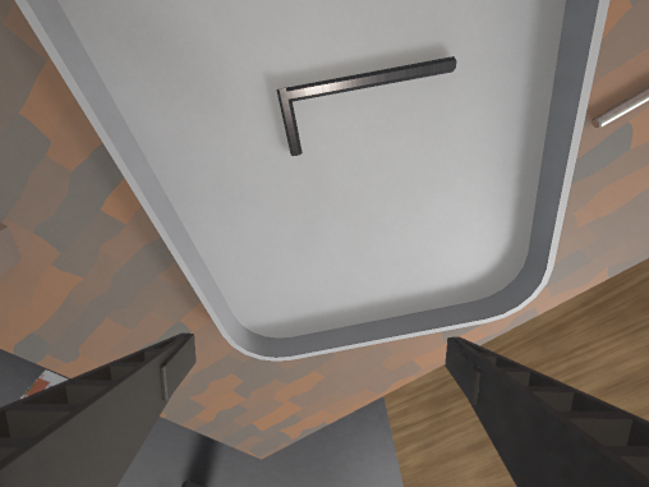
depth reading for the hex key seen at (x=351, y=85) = 12.1 centimeters.
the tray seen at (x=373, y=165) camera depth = 14.5 centimeters.
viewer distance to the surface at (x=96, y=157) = 14.0 centimeters.
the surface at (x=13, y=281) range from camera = 17.6 centimeters.
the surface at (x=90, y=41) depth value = 11.4 centimeters.
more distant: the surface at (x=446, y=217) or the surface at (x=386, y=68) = The surface at (x=446, y=217).
